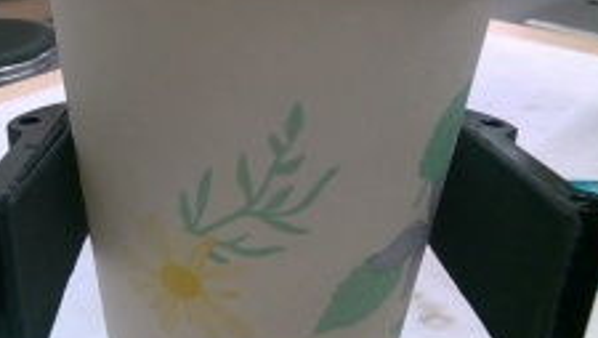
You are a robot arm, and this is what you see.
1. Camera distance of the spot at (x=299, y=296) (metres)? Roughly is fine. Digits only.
0.08
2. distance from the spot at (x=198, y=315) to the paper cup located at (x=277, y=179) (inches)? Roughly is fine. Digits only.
1
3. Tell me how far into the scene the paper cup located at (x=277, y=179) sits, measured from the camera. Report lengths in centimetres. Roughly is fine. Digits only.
7
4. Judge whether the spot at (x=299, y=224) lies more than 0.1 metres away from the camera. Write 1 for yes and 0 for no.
0
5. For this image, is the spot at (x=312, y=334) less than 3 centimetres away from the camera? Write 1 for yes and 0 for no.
0
